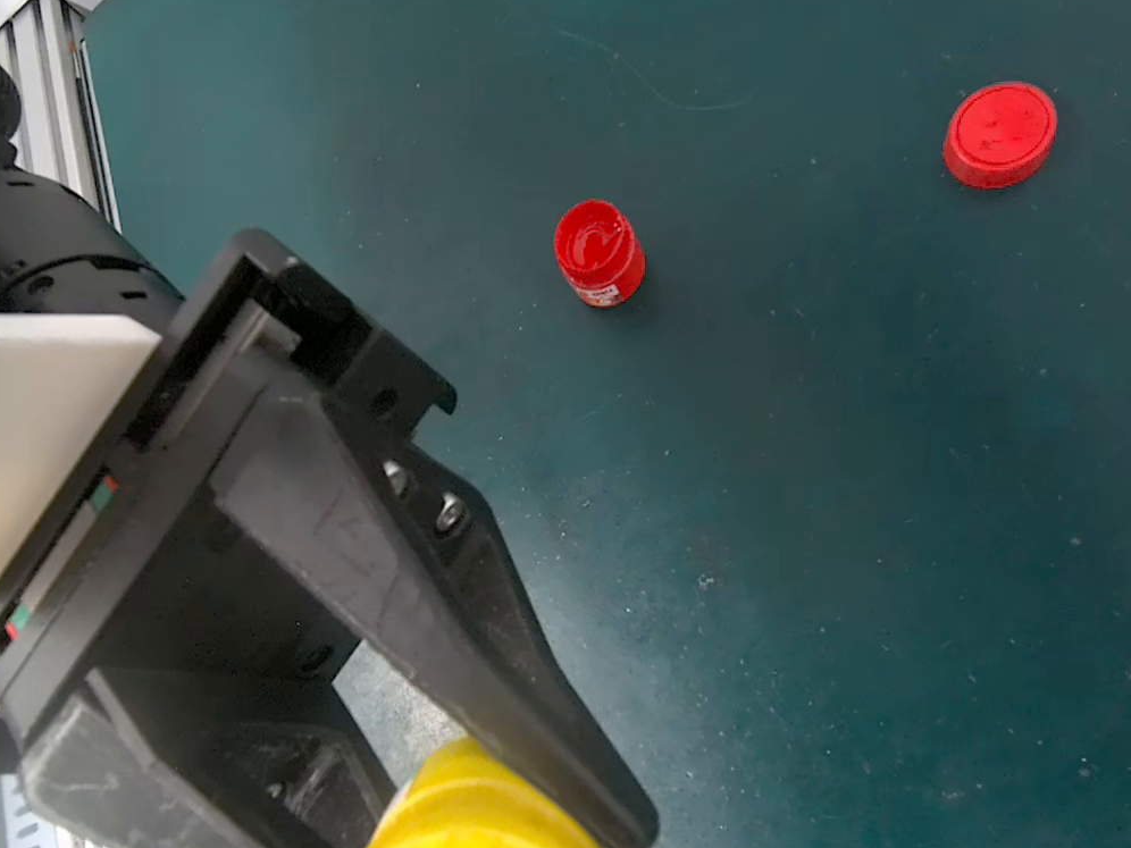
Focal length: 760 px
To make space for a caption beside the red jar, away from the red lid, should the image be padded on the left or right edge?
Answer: left
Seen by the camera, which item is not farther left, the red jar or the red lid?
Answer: the red lid
